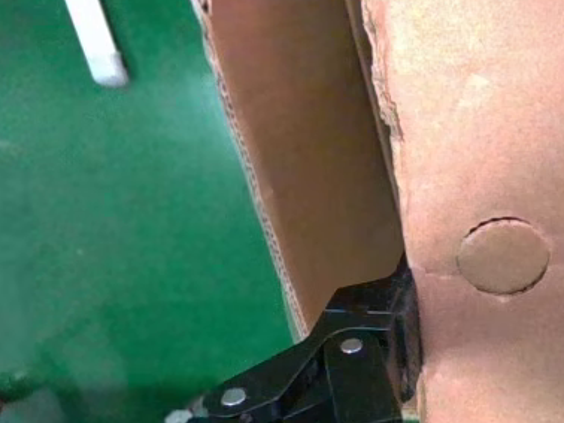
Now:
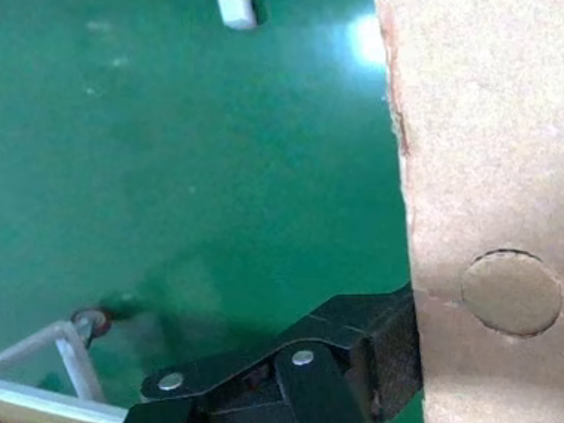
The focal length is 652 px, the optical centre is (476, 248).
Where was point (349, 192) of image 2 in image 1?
[241, 235]
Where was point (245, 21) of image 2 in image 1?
[117, 78]
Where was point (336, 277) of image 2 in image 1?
[238, 322]
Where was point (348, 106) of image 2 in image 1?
[230, 151]
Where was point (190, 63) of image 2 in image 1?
[64, 125]
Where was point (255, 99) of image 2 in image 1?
[136, 154]
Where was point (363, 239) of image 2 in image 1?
[261, 281]
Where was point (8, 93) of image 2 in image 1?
out of view
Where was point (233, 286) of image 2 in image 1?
[133, 347]
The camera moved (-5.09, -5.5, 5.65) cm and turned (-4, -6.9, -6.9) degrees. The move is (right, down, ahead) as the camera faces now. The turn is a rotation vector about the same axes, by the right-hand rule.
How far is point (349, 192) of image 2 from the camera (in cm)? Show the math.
Match in image 1: (241, 235)
Lens distortion: small
With the camera's turn undone = (241, 235) rotated by (4, 6.9, 6.9) degrees = (331, 168)
Shift in y = 168 - 192 = -24 px
Pixels from centre = 168 - 248 = -80 px
Depth = (focal length × move down - pixels from centre × move ahead) / shift = (652 × (-5.5) - (-80) × 5.65) / (-24) = (-3586 - (-452)) / (-24) = -3134 / (-24) = 130.6 cm
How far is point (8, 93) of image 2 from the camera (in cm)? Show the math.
Match in image 1: out of view, so can't triangulate
Depth by eye ≈ 152.6 cm
